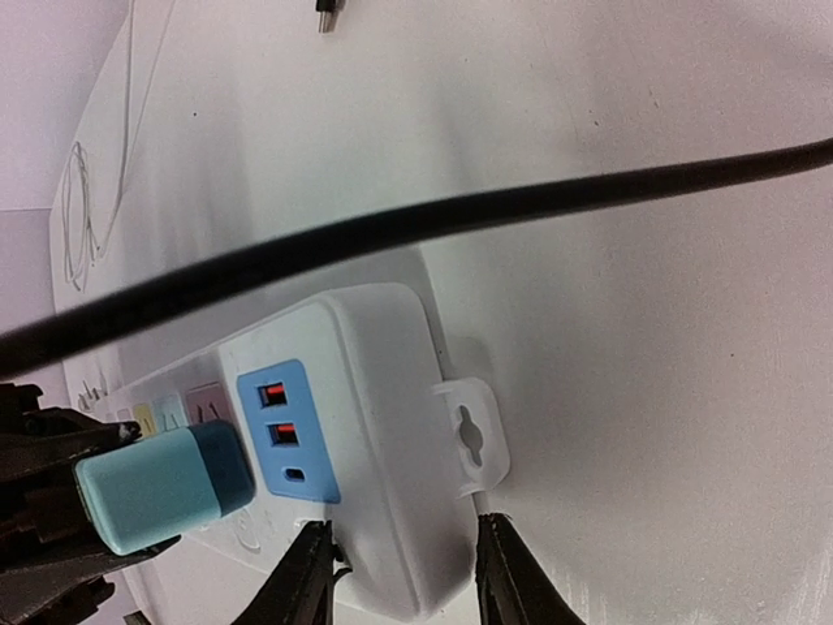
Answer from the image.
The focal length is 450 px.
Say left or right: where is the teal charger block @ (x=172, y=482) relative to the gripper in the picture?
left

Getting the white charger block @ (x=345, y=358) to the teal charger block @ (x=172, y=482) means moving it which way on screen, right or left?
left

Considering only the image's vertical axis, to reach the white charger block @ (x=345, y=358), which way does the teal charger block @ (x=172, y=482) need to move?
up

